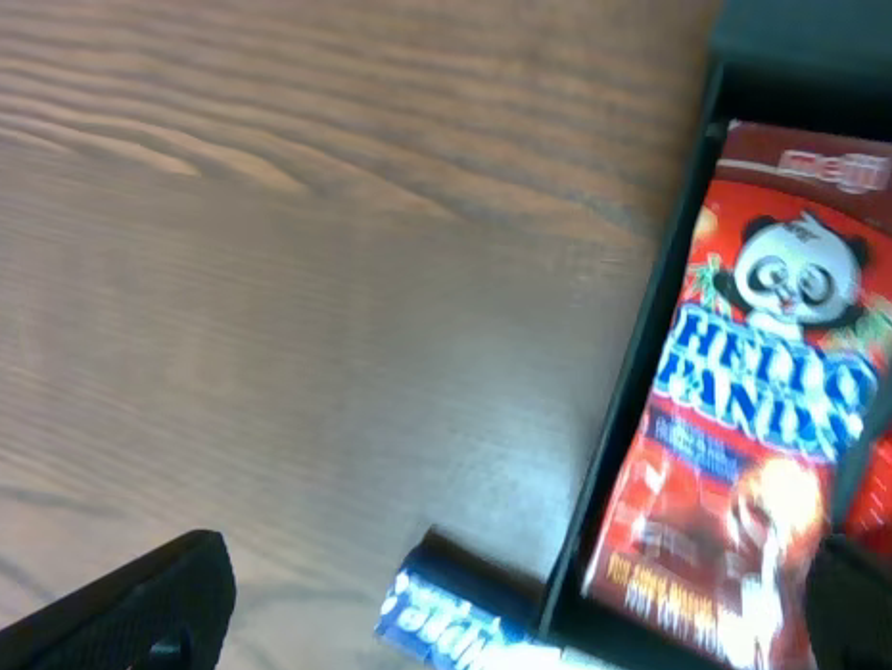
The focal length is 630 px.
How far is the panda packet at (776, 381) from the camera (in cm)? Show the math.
True size ≈ 14.3 cm
Opposite edges: (691, 647), (853, 141)
Size in the image = √((853 - 691)² + (647 - 141)²) = 531 px
Distance = focal length × true size / size in the image = 630 × 14.3 / 531 = 17.0 cm
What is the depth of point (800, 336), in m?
0.16
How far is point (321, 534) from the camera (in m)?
0.30
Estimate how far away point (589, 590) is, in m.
0.18
